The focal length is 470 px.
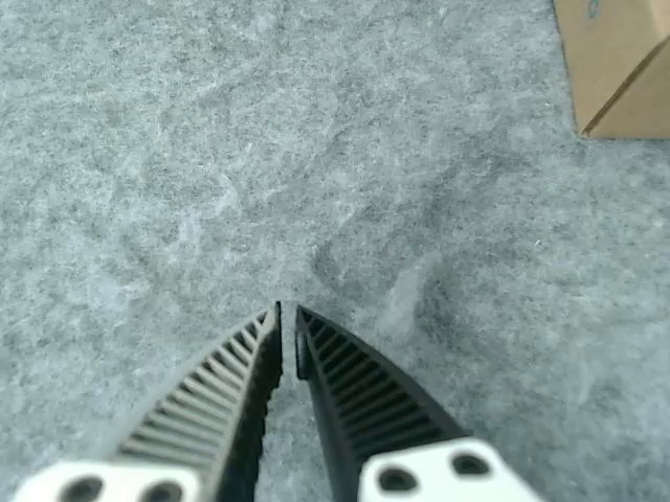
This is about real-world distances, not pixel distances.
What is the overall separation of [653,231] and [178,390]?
15.7 cm

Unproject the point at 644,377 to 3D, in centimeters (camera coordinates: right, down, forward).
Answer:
(9.5, 3.7, 14.4)

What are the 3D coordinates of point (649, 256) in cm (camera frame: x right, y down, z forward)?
(10.5, 0.0, 15.7)

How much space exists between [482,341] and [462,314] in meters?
0.010

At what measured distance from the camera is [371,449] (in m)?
0.083

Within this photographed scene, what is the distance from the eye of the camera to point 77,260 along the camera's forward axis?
163 mm

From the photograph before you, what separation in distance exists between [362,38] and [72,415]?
0.563ft

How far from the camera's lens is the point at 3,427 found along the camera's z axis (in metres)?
0.147

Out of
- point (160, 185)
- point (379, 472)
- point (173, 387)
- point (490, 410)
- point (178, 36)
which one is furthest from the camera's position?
point (178, 36)

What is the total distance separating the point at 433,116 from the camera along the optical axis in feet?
0.584

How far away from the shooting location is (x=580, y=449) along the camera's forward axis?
5.43 inches

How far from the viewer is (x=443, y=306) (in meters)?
0.153

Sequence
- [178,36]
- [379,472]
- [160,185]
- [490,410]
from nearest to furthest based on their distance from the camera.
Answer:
1. [379,472]
2. [490,410]
3. [160,185]
4. [178,36]

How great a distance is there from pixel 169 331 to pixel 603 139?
0.166 meters

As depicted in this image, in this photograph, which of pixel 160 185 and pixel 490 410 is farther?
pixel 160 185

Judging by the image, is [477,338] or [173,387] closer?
[173,387]

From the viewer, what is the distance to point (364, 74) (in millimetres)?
186

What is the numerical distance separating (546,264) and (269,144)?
0.348 feet

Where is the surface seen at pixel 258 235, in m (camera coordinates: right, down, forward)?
(-0.026, -0.007, 0.163)

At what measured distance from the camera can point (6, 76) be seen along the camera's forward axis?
0.623 ft

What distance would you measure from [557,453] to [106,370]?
13.9 cm

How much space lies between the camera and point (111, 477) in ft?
0.230

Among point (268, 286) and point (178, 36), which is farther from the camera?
point (178, 36)
